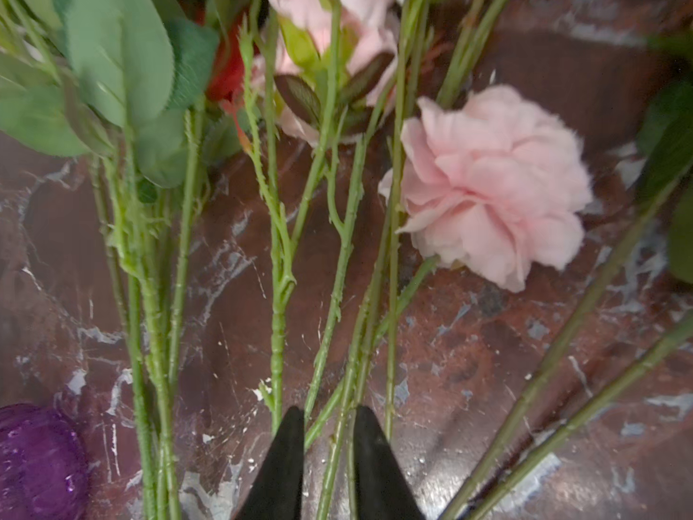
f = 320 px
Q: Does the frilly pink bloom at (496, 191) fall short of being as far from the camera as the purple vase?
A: Yes
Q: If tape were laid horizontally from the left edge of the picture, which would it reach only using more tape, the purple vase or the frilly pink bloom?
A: The frilly pink bloom
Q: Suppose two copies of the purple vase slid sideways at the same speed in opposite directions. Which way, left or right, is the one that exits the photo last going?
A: Right
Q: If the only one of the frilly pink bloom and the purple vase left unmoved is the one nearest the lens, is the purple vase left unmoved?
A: No
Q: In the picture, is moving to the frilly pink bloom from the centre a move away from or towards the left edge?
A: Away from
